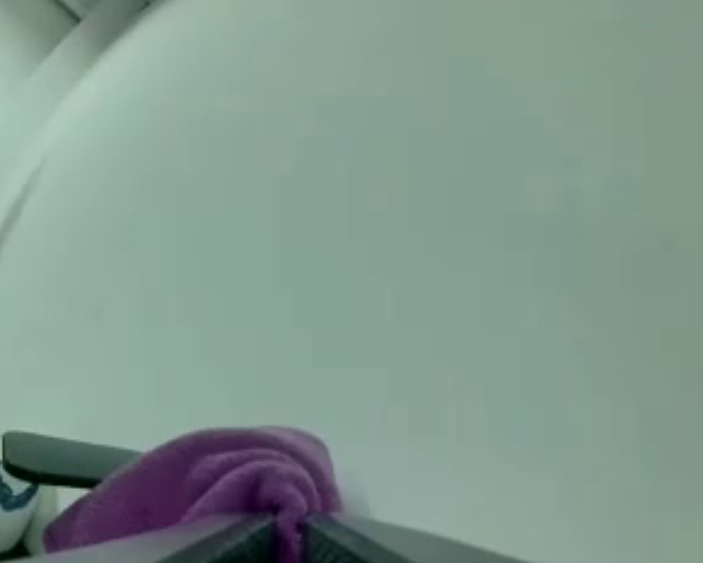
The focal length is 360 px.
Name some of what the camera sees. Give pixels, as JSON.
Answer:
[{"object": "cloth", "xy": [223, 496]}]

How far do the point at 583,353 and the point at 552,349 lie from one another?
0.043 feet

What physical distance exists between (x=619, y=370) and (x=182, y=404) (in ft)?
0.79

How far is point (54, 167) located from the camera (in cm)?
71.9

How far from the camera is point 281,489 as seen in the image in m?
0.11

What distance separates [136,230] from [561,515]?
41.7 centimetres

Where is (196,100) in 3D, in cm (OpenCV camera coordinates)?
(-20.3, -25.4, 45.2)

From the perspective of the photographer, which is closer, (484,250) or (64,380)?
(484,250)

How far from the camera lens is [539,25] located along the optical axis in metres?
0.25

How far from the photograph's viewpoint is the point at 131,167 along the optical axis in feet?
1.46

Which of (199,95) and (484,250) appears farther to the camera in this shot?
(199,95)

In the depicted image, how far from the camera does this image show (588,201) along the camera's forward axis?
171mm

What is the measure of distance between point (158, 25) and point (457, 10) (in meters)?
1.17

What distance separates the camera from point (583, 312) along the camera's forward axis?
0.487ft

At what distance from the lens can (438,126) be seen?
0.776 ft

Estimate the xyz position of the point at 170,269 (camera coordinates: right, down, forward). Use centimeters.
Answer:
(-15.4, -1.3, 28.8)

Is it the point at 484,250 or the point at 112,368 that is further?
the point at 112,368

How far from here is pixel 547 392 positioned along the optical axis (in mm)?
140
